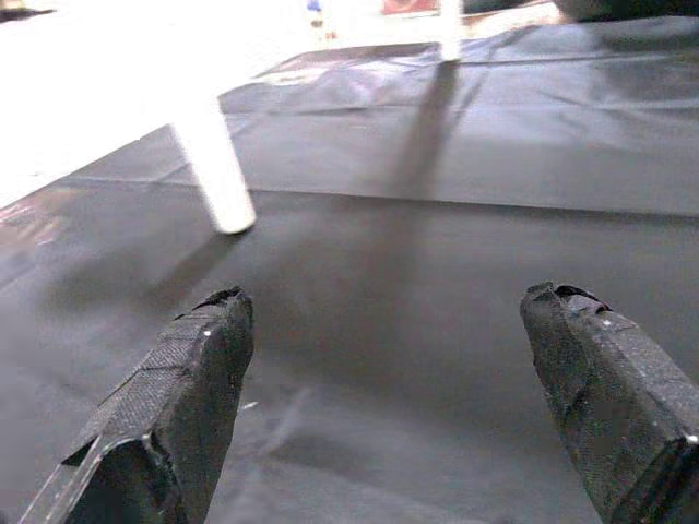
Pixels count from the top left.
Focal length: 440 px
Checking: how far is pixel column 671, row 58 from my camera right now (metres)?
Approx. 0.443 metres
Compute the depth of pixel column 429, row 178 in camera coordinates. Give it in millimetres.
Approx. 329 millimetres
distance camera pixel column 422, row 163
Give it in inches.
Approx. 14.0 inches
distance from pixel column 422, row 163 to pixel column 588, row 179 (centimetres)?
Approx. 12.1 centimetres
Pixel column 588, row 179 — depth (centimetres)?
Approx. 29.1 centimetres
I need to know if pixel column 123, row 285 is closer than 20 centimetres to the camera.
No
